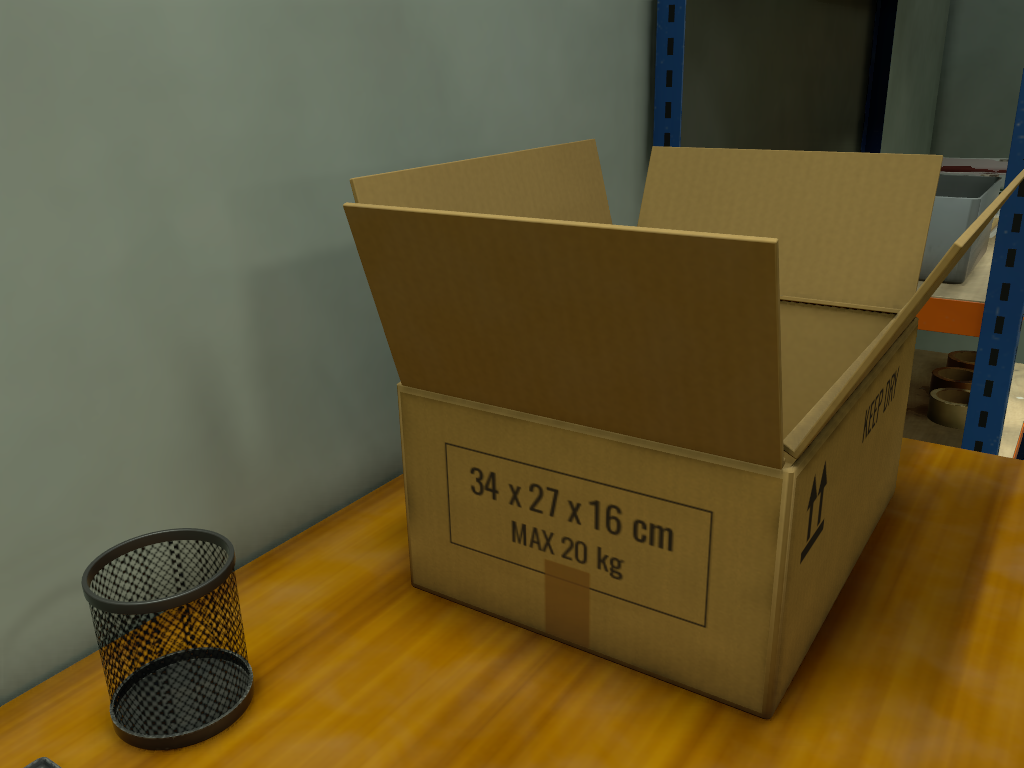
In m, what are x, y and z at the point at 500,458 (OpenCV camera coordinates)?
(-0.007, 0.048, 0.562)

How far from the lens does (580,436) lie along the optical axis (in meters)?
0.521

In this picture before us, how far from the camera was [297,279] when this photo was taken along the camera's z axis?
27.03 inches

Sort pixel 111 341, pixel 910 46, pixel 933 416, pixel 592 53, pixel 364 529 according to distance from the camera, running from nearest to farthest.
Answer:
pixel 111 341 < pixel 364 529 < pixel 592 53 < pixel 933 416 < pixel 910 46

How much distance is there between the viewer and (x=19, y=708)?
535 millimetres

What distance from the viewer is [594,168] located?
820mm

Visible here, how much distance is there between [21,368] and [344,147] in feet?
0.991

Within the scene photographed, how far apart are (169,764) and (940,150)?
3.080 metres

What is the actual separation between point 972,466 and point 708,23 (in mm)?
751

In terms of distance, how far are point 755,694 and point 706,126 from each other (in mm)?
996

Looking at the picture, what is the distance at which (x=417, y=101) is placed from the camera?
0.768 metres

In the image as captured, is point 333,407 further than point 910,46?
No

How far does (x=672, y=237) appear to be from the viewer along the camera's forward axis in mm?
408

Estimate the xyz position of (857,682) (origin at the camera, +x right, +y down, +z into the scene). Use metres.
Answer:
(0.212, 0.183, 0.539)

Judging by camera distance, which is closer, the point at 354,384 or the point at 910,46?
the point at 354,384

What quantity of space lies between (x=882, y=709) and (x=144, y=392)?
1.657 feet

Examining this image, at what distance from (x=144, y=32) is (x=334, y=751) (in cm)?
44.7

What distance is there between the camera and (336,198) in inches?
27.82

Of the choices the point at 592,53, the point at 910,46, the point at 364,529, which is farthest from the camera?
the point at 910,46

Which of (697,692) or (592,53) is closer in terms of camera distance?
(697,692)

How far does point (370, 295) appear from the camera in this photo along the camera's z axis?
76.0 cm

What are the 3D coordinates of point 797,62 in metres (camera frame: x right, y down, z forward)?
(0.526, -0.592, 1.619)

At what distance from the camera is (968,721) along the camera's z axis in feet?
1.657
